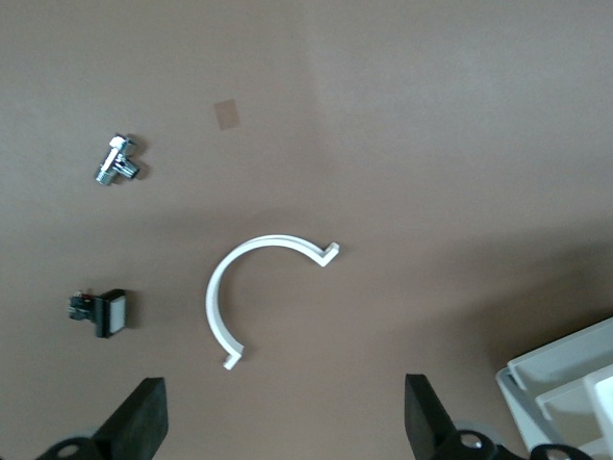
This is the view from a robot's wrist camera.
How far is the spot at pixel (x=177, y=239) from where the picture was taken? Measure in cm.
about 47.3 centimeters
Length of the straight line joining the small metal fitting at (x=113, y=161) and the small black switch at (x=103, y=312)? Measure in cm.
about 17.0 centimeters
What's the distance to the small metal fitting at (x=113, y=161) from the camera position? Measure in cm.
about 44.4 centimeters
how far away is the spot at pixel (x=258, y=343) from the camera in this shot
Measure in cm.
about 49.7 centimeters
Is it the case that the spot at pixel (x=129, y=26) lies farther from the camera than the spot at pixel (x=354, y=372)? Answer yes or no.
no
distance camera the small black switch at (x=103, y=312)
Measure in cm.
about 45.8 centimeters
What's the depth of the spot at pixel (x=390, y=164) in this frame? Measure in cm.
about 45.5 centimeters
